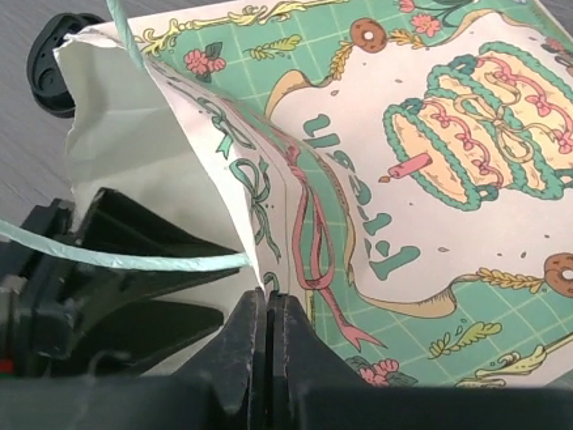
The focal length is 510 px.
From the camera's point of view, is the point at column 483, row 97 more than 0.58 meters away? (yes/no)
No
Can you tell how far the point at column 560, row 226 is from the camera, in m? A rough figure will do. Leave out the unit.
0.31
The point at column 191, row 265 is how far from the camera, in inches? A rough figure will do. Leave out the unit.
9
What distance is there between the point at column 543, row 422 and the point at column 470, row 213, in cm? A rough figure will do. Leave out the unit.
30
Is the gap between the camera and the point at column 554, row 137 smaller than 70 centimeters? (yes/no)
Yes
